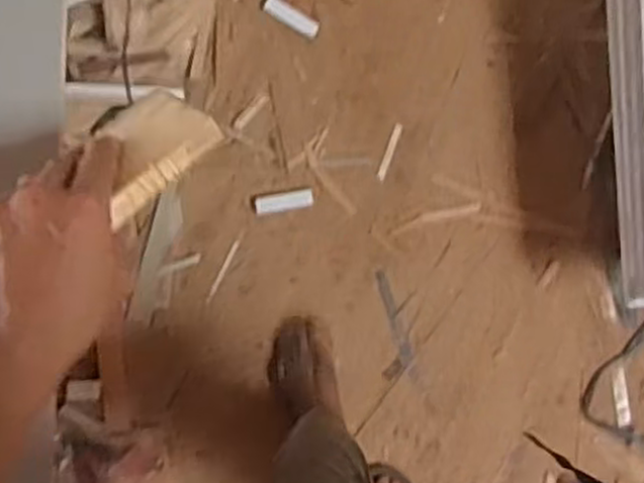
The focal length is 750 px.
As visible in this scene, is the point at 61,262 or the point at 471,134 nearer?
the point at 61,262

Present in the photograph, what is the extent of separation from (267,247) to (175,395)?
0.30 meters

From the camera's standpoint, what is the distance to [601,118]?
1.33 metres

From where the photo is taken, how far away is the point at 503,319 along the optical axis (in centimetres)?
134.5

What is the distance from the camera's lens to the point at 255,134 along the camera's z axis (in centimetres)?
136.4

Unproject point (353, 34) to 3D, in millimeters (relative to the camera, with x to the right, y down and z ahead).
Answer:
(60, -372, 1365)

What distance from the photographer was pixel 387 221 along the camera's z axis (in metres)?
1.35

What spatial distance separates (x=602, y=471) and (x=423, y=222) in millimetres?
568

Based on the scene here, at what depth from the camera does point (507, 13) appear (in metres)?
1.35

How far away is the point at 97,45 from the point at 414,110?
538 mm

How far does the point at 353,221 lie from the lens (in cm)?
135.2

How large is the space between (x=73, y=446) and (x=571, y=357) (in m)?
0.87

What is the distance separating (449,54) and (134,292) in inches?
27.37

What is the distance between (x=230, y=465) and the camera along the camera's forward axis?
1334 mm

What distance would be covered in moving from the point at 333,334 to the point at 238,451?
26.0cm

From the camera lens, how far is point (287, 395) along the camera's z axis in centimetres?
131.5

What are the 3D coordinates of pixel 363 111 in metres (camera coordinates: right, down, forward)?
(0.077, -0.234, 1.358)

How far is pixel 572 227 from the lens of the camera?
4.392 feet

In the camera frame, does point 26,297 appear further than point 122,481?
No

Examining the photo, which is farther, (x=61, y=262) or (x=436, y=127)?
(x=436, y=127)

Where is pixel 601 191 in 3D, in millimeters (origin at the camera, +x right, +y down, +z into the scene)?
(512, -93, 1322)
